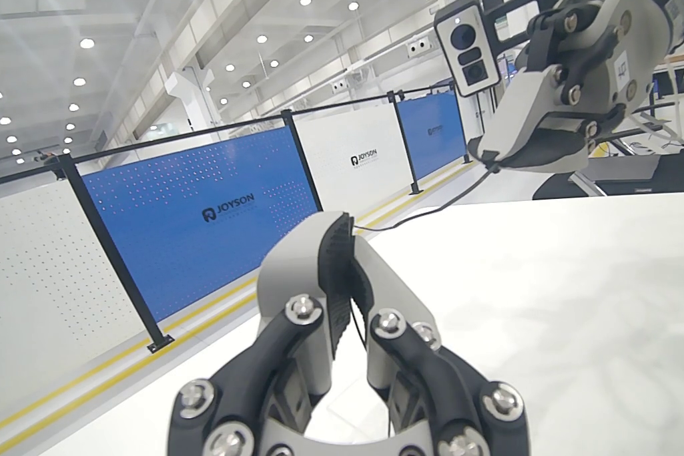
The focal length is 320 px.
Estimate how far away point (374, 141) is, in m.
3.201
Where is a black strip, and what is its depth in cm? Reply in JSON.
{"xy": [65, 162], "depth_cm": 150.7}
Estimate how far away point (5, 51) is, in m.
4.004
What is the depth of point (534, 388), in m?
0.240
